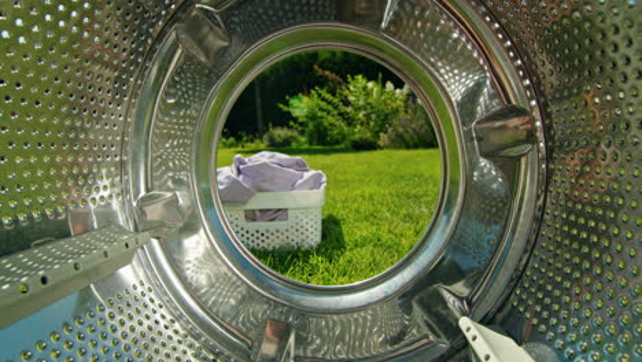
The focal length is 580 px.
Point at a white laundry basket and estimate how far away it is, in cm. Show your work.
Position in the image: (280, 229)
Endpoints: (231, 225), (320, 215)
Apparent size = sqrt((320 - 231)**2 + (225 - 215)**2) = 90 px
Physical size ~ 35.0 cm
Distance from the camera = focal length * physical size / apparent size = 580 * 35.0 / 90 = 225.6 cm
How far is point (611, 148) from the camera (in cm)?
121.7
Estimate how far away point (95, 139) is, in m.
1.345
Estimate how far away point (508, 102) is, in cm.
139.9
